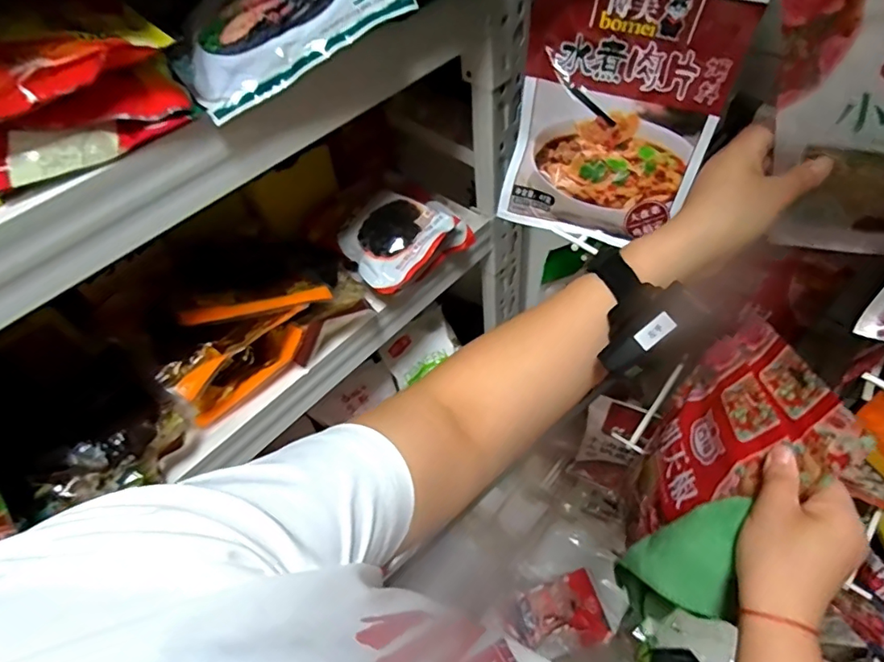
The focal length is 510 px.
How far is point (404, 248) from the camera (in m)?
0.644
